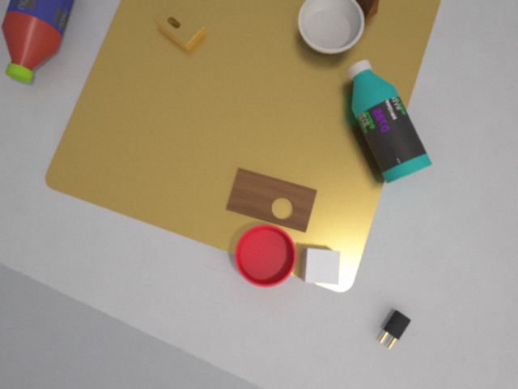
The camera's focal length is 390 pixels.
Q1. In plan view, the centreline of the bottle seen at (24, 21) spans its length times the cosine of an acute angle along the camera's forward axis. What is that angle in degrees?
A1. ~11°

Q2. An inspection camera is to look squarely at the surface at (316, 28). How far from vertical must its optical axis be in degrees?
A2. ~0°

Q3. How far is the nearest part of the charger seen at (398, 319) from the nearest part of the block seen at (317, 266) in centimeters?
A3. ~8.6 cm

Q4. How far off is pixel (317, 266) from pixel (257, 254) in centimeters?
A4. ~8.4 cm

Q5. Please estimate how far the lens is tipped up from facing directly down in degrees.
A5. ~8°

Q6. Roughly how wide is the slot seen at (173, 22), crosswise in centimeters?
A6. ~1.0 cm

